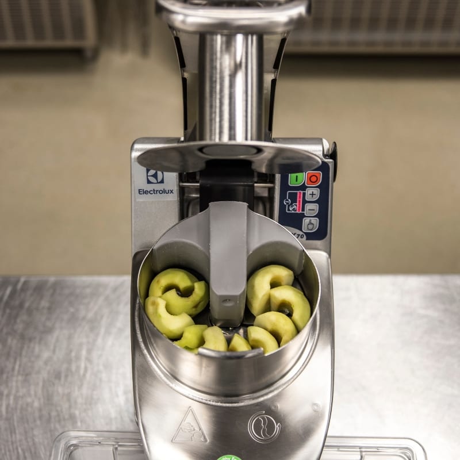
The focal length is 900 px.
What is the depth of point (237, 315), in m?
0.963
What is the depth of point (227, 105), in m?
0.890
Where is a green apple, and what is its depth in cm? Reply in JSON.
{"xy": [265, 286], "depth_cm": 97.8}
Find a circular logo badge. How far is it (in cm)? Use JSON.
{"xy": [263, 428], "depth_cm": 94.4}
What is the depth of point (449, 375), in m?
1.157
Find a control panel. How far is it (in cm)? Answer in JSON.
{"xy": [306, 203], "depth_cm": 107.6}
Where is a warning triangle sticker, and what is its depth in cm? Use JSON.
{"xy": [190, 429], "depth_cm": 94.2}
